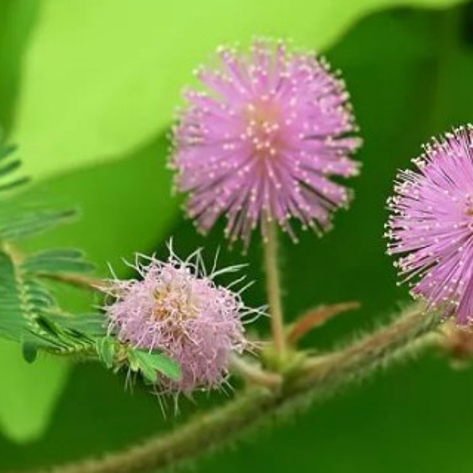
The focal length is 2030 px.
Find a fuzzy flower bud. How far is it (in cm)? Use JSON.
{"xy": [181, 318], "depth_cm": 20.1}
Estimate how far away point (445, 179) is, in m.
0.196
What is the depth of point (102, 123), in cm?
27.7
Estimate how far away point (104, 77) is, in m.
0.283
